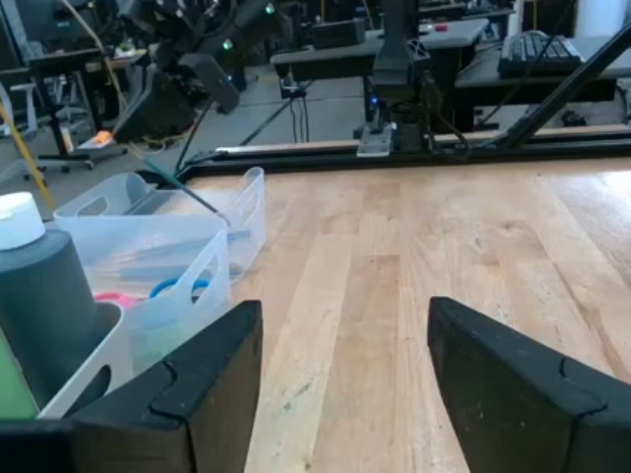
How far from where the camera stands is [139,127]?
1.446 ft

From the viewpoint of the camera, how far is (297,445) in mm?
290

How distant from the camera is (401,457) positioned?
0.276m

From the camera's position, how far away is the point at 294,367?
1.160 ft

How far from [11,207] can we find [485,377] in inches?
9.82

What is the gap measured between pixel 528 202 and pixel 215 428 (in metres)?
0.578

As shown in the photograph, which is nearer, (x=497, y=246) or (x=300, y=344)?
(x=300, y=344)

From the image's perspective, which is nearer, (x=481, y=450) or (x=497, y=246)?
(x=481, y=450)

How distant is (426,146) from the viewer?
75.3 cm

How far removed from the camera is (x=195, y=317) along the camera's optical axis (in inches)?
14.38

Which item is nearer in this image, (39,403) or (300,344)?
(39,403)

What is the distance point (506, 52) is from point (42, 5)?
361.7 centimetres

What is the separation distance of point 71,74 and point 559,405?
15.301 ft

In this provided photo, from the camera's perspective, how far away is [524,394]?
0.069m

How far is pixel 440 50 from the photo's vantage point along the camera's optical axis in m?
1.030

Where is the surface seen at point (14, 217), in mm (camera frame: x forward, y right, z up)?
(240, -157, 10)

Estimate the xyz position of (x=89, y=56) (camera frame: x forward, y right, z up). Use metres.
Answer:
(3.620, -1.767, 1.405)

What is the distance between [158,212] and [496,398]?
23.03 inches

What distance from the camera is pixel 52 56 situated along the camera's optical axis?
3442 mm

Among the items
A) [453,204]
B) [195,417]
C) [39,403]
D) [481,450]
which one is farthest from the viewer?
[453,204]

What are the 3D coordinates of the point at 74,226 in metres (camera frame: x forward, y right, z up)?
(0.453, -0.234, 0.010)

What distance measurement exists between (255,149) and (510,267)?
21.00 inches

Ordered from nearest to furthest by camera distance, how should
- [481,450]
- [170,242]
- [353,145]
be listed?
[481,450] → [170,242] → [353,145]
